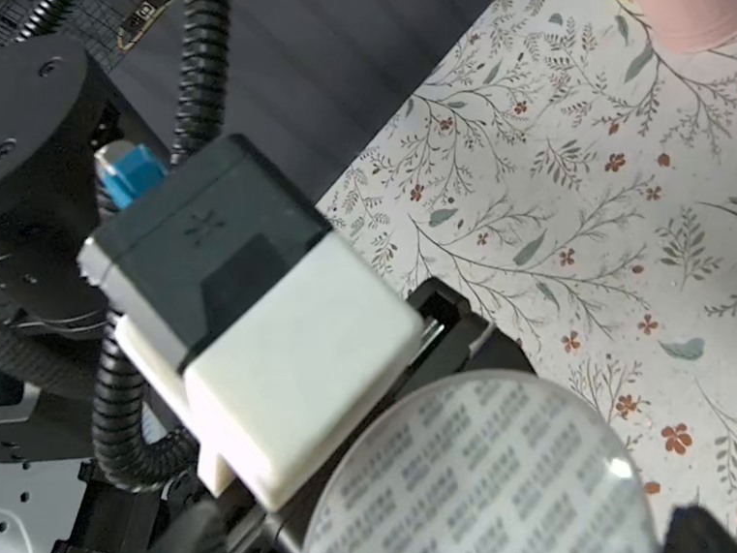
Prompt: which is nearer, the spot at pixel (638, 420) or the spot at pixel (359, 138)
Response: The spot at pixel (638, 420).

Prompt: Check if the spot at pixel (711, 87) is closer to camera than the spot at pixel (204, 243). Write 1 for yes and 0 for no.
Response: 0

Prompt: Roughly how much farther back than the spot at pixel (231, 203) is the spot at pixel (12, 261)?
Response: 63 millimetres.

